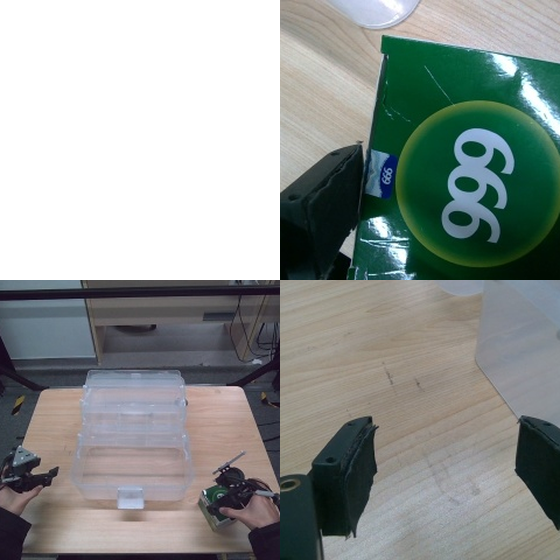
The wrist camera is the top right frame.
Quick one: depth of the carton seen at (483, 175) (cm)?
Approximately 7.2 centimetres

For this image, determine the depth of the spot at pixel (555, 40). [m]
Approximately 0.140 metres

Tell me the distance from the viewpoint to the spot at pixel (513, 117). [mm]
Approximately 68 millimetres

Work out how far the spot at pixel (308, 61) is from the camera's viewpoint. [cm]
Approximately 17.0 centimetres

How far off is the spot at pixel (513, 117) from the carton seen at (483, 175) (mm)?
Approximately 19 millimetres

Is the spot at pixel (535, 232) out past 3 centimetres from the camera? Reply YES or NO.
YES

